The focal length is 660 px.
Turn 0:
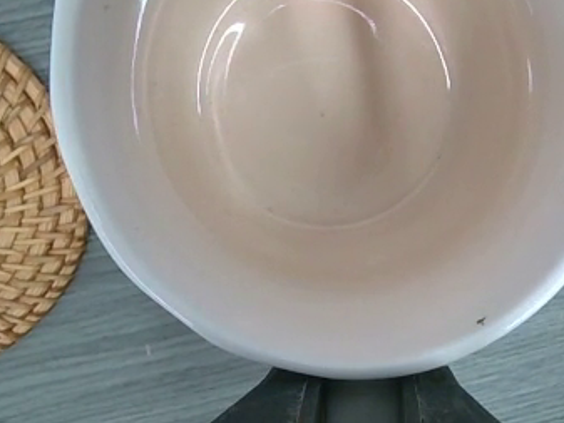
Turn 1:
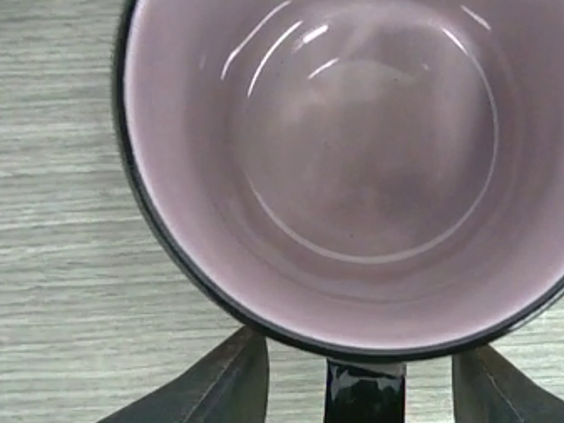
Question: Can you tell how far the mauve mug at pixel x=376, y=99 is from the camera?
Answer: approx. 0.144 meters

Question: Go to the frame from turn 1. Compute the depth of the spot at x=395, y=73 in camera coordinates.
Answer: approx. 0.142 meters

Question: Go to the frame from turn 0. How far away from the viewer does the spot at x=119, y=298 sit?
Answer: approx. 0.206 meters

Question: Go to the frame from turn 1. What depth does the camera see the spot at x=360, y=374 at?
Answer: approx. 0.117 meters

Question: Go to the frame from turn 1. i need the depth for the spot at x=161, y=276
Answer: approx. 0.207 meters

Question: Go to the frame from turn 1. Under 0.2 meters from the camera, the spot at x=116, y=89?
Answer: yes

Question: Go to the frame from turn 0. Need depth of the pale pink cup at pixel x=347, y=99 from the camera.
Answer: approx. 0.132 meters

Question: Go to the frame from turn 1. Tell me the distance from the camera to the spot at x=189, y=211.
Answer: approx. 0.114 meters

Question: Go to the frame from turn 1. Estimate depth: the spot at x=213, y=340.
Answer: approx. 0.207 meters

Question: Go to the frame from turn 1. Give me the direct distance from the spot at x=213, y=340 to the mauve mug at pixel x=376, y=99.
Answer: approx. 0.099 meters

